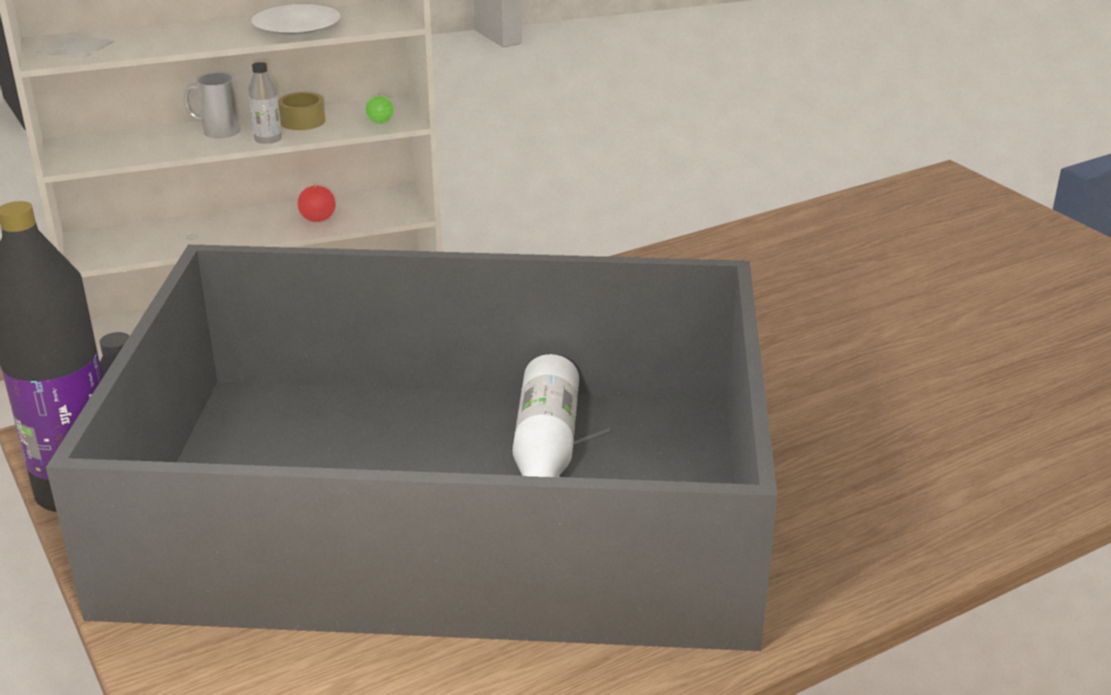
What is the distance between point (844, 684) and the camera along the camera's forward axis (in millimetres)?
2107

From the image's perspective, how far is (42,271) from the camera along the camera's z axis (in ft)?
4.036

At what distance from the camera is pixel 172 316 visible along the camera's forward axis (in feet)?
4.540

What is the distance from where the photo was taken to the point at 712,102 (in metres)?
4.159

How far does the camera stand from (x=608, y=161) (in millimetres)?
3786

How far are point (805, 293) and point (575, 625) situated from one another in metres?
0.688

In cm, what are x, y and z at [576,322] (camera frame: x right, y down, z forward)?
(2.3, -2.7, 147.1)

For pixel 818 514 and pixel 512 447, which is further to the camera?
pixel 512 447

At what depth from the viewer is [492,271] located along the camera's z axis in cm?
144.4

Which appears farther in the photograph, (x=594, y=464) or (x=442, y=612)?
(x=594, y=464)

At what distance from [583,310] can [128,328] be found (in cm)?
181.4

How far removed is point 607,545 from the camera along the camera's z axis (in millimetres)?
1131

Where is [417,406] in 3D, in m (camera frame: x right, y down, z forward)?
(-0.152, 0.064, 1.500)

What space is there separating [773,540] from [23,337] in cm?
72.3

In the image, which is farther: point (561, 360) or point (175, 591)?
point (561, 360)

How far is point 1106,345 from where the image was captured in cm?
161.1

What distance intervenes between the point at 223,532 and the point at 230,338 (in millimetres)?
404
